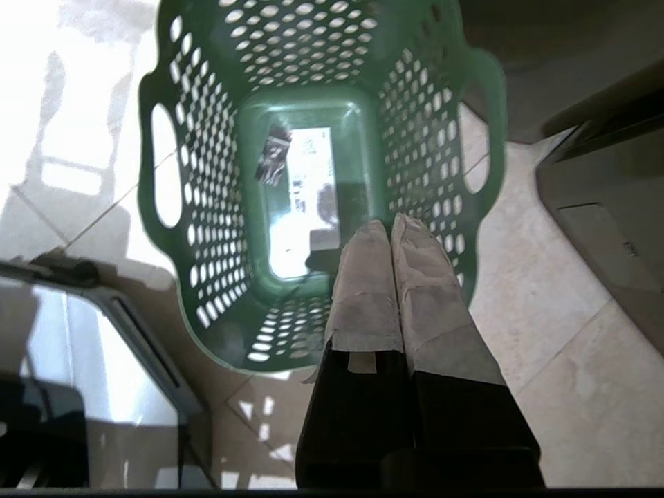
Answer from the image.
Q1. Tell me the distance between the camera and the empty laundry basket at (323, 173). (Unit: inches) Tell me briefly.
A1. I'd say 28.2 inches.

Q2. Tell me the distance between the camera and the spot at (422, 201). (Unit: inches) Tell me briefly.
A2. I'd say 21.7 inches.

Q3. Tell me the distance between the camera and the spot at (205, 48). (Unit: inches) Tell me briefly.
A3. I'd say 19.4 inches.

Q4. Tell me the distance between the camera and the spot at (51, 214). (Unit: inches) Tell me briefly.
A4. I'd say 27.1 inches.

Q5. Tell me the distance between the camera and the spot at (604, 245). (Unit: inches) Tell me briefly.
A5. I'd say 25.3 inches.

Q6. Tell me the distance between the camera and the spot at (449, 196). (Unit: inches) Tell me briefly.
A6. I'd say 18.2 inches.

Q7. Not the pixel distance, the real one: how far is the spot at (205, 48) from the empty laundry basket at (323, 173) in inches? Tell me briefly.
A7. About 10.8 inches apart.

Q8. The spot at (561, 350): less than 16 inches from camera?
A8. No.

